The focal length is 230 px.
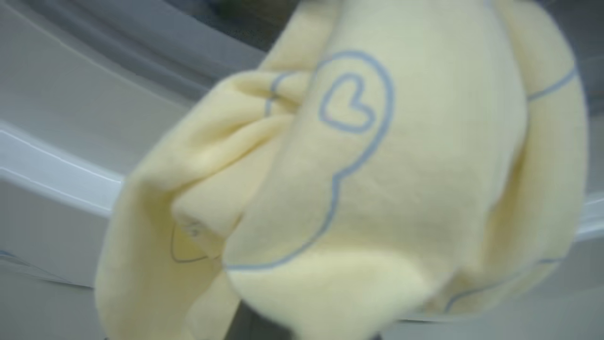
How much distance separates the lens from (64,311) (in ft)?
0.820

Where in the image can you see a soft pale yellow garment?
[359,189]
